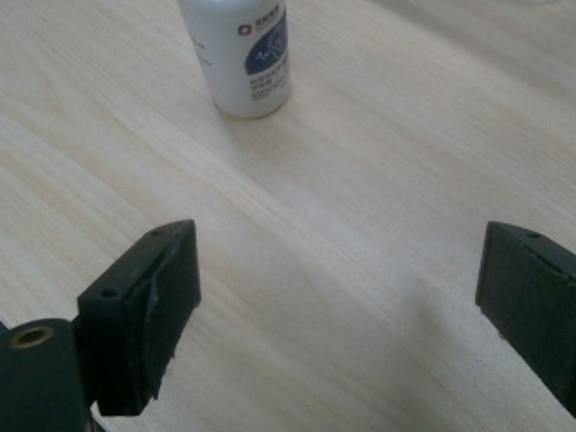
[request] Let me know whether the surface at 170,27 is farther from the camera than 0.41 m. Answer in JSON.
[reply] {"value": false}
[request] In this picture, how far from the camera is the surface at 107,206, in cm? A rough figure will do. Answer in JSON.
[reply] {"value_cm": 14}
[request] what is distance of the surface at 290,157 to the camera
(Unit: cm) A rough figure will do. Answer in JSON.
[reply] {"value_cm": 14}
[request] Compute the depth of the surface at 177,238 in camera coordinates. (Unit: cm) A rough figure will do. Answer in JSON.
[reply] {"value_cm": 9}
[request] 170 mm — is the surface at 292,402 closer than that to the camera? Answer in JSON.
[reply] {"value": true}
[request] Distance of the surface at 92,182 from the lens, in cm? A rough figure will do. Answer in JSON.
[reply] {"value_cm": 14}
